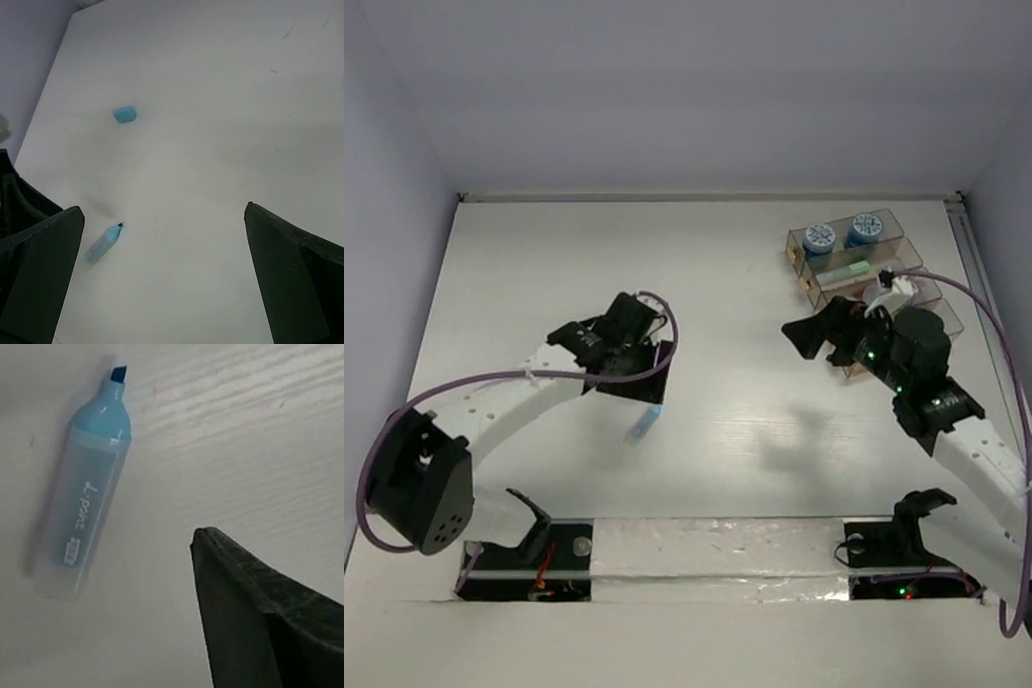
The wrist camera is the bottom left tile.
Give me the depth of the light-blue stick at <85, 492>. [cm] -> 20.6 cm
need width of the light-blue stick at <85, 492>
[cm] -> 2.4 cm
